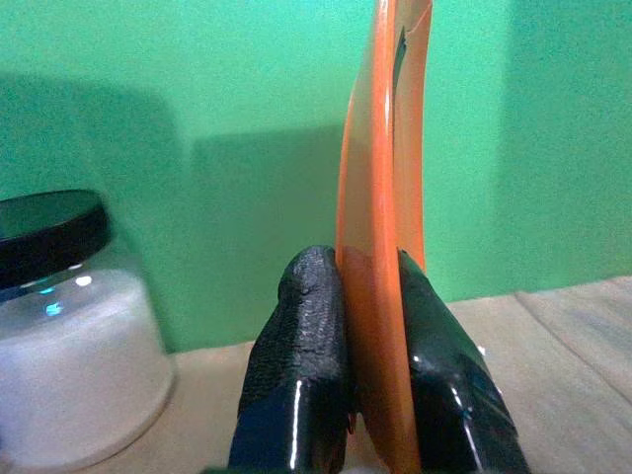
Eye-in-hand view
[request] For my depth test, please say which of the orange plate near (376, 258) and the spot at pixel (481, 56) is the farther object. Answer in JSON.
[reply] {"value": "spot at pixel (481, 56)"}
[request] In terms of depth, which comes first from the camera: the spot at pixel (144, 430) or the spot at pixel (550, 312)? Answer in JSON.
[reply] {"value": "spot at pixel (144, 430)"}
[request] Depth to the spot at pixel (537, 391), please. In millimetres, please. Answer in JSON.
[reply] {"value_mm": 299}
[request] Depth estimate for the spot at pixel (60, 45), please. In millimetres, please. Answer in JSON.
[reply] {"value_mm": 267}
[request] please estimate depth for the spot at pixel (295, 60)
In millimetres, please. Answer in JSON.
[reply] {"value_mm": 291}
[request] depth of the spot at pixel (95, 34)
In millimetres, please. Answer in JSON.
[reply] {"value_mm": 267}
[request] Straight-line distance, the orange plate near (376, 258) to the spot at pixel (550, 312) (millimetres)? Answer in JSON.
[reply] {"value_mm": 388}
